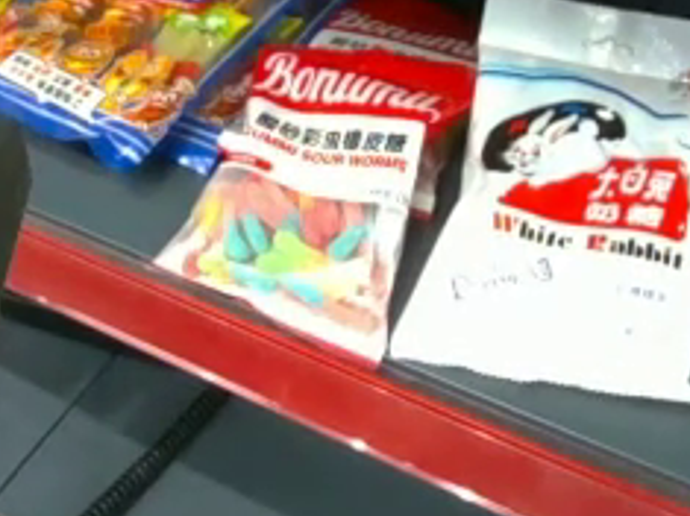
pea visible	0.
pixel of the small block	No small block in this image.
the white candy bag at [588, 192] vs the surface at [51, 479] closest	The white candy bag at [588, 192].
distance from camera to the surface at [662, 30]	51.6 centimeters.
